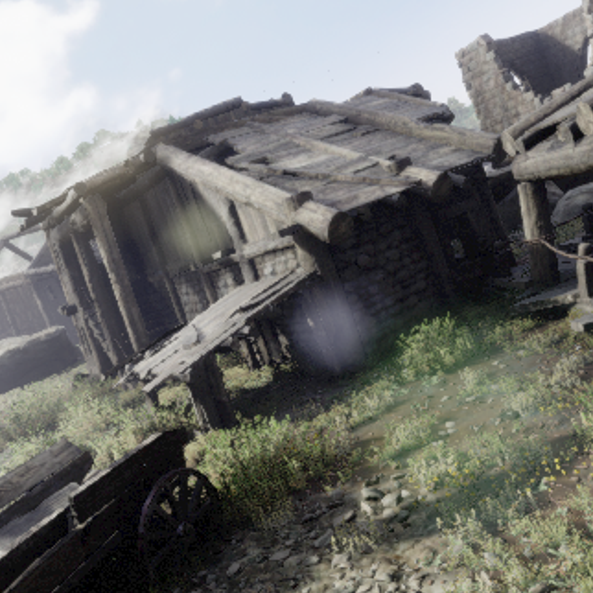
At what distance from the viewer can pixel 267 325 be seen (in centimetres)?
1243

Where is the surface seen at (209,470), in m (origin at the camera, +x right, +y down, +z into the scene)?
(-1.09, 2.09, 7.16)

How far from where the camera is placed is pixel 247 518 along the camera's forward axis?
6.07 metres

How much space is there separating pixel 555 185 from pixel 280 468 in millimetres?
17903

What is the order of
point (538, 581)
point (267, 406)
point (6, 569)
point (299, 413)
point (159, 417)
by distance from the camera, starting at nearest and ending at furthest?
point (538, 581)
point (6, 569)
point (299, 413)
point (267, 406)
point (159, 417)

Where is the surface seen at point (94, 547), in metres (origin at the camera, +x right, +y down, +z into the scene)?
(-1.83, 2.24, 5.26)

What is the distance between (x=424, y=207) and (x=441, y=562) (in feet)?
26.8

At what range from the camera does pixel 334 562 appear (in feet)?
16.3

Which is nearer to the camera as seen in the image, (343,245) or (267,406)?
(267,406)

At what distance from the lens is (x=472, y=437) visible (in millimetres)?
6229

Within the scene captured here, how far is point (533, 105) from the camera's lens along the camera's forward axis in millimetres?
27392

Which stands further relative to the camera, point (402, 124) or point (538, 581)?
point (402, 124)

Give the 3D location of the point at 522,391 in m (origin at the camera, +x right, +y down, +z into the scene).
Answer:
(2.61, 1.09, 7.17)

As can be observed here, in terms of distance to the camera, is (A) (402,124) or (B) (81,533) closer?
(B) (81,533)

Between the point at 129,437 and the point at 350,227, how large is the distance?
5173 millimetres

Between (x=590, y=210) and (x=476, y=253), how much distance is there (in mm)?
2398

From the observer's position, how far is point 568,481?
512 centimetres

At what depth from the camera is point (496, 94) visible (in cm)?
2879

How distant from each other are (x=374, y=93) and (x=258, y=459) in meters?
13.7

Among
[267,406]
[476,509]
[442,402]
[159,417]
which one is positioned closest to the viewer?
[476,509]

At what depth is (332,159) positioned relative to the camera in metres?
12.7

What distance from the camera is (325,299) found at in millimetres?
10358

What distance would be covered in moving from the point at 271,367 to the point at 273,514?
220 inches
